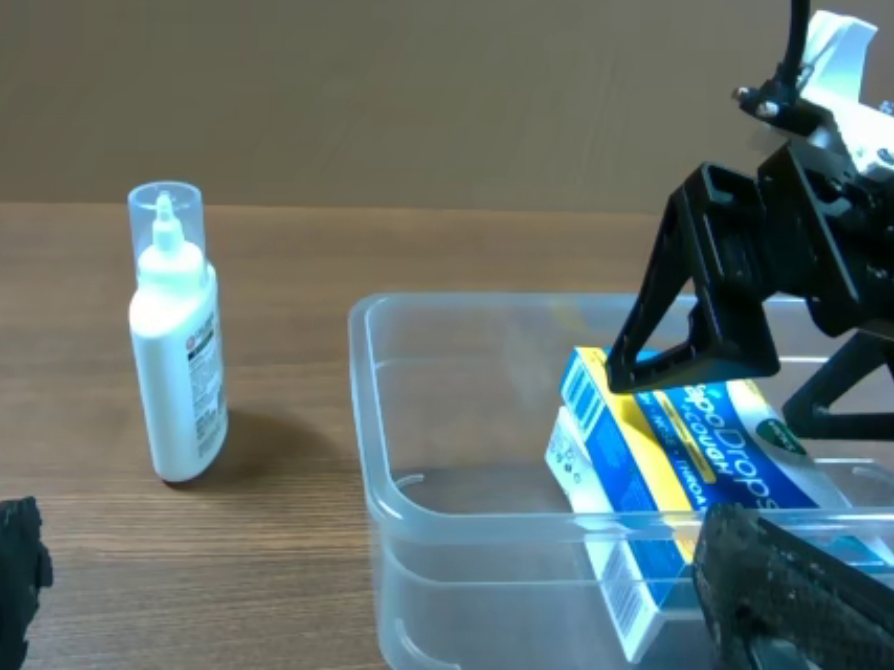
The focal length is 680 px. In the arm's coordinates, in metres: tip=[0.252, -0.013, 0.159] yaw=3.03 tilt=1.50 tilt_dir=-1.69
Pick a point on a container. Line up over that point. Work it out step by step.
Container: pixel (482, 591)
Where the gripper would land: below the picture
Gap right in the picture ≈ 0.042 m
Gap up in the picture ≈ 0.075 m
Picture right, in the arm's axes = (cos(yaw), sin(yaw)) = (cos(3.03), sin(3.03)) = (-0.994, 0.111)
Picture up, in the arm's axes = (-sin(yaw), cos(yaw)) = (-0.111, -0.994)
Move = gap right * picture right + gap up * picture up = 0.042 * (-0.994, 0.111) + 0.075 * (-0.111, -0.994) = (-0.050, -0.070) m
New position = tip + move = (0.252, -0.013) + (-0.050, -0.070) = (0.202, -0.083) m
Distance to move = sqrt((-0.050)^2 + (-0.070)^2) = 0.086 m
Lined up before the move (within 0.02 m)? 0.086 >= 0.02, so no
